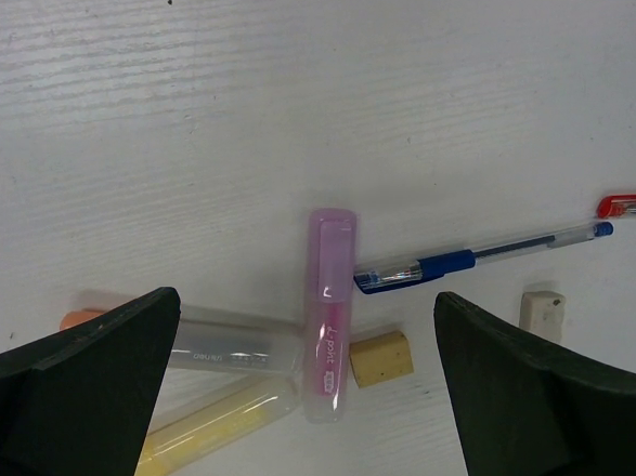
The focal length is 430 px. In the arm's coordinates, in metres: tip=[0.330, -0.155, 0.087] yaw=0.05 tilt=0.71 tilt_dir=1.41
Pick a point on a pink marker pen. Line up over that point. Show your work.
Pink marker pen: pixel (332, 226)
Spot straight below the gripper: (284, 256)
Offset right in the image ≈ 0.024 m
Offset up in the image ≈ 0.016 m
Image right, in the arm's axes = (cos(yaw), sin(yaw)) = (cos(0.05), sin(0.05)) = (0.999, 0.050)
Image up, in the arm's axes = (-sin(yaw), cos(yaw)) = (-0.050, 0.999)
Move = offset right · image right + offset up · image up = 0.024 · (0.999, 0.050) + 0.016 · (-0.050, 0.999) = (0.023, 0.017) m
New position = tip + move = (0.330, -0.155) + (0.023, 0.017) = (0.353, -0.138) m
Distance to move = √(0.023² + 0.017²) = 0.029 m
Lined up before moving (within 0.02 m)? 0.029 ≥ 0.02, so no
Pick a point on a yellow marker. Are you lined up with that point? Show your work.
Yellow marker: pixel (192, 437)
Spot straight below the gripper: (284, 256)
Offset right in the image ≈ -0.051 m
Offset up in the image ≈ -0.099 m
Image right, in the arm's axes = (cos(yaw), sin(yaw)) = (cos(0.05), sin(0.05)) = (0.999, 0.050)
Image up, in the arm's axes = (-sin(yaw), cos(yaw)) = (-0.050, 0.999)
Move = offset right · image right + offset up · image up = -0.051 · (0.999, 0.050) + (-0.099) · (-0.050, 0.999) = (-0.046, -0.101) m
New position = tip + move = (0.330, -0.155) + (-0.046, -0.101) = (0.284, -0.256) m
Distance to move = √((-0.046)² + (-0.101)²) = 0.111 m
Lined up (within 0.02 m)? 0.111 ≥ 0.02, so no
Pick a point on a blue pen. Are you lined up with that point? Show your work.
Blue pen: pixel (397, 275)
Spot straight below the gripper: (284, 256)
Offset right in the image ≈ 0.059 m
Offset up in the image ≈ -0.010 m
Image right, in the arm's axes = (cos(yaw), sin(yaw)) = (cos(0.05), sin(0.05)) = (0.999, 0.050)
Image up, in the arm's axes = (-sin(yaw), cos(yaw)) = (-0.050, 0.999)
Move = offset right · image right + offset up · image up = 0.059 · (0.999, 0.050) + (-0.010) · (-0.050, 0.999) = (0.059, -0.007) m
New position = tip + move = (0.330, -0.155) + (0.059, -0.007) = (0.389, -0.162) m
Distance to move = √(0.059² + (-0.007)²) = 0.059 m
Lined up (within 0.02 m)? 0.059 ≥ 0.02, so no
